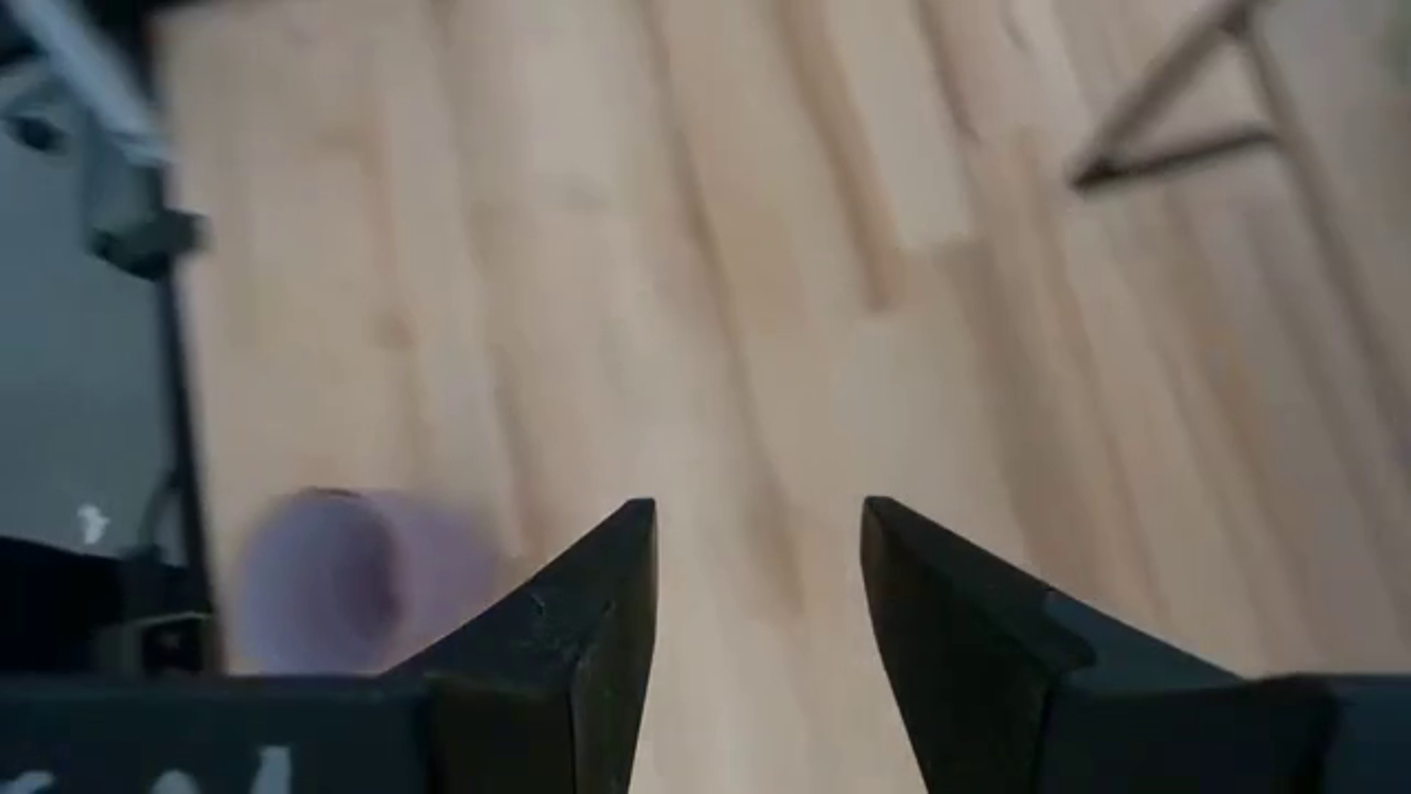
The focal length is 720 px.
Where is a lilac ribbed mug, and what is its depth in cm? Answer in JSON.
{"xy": [364, 574], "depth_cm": 36.9}
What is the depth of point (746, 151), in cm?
39.5
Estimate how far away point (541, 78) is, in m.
0.425
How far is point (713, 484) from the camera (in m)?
0.373
